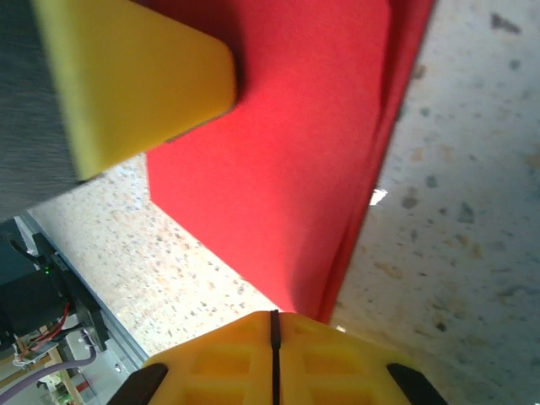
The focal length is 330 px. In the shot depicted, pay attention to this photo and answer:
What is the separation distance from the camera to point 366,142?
64 mm

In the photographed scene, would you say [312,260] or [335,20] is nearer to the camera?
[335,20]

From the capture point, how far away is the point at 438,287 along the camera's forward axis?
65 mm

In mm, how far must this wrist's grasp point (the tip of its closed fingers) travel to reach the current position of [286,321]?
13

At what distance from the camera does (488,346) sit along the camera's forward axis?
62mm

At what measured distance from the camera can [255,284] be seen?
111 mm

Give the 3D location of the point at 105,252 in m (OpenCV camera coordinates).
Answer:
(-0.120, 0.034, 0.238)

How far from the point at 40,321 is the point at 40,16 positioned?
409mm

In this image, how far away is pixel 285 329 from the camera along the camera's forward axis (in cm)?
7.7

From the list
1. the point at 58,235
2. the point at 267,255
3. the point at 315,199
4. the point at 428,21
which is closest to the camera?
the point at 428,21

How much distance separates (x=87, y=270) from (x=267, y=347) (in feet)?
0.972

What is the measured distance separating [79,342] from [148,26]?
48.0 centimetres

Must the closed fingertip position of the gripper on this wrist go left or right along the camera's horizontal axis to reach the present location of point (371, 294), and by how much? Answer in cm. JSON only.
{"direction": "right", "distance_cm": 2.2}

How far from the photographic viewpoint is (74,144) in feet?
0.195

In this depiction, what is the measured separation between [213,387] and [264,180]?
0.168 ft

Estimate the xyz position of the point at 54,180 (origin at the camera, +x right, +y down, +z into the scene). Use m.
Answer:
(-0.041, -0.005, 0.061)

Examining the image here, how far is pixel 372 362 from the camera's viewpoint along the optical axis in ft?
0.204

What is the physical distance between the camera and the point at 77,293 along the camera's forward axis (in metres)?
0.345

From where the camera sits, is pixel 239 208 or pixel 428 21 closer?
pixel 428 21

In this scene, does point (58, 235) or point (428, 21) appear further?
point (58, 235)

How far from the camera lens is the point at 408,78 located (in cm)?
5.5

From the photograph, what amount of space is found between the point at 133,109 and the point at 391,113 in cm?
4.8

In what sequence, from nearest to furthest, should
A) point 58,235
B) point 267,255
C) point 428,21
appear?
1. point 428,21
2. point 267,255
3. point 58,235

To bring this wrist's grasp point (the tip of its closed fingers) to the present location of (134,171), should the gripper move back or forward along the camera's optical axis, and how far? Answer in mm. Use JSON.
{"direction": "forward", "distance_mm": 57}

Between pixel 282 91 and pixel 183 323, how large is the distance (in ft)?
0.466

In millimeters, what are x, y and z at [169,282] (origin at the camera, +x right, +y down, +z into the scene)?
(-52, 39, 168)

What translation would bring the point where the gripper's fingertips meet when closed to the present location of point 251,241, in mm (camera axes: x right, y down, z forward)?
(-7, -23, 11)
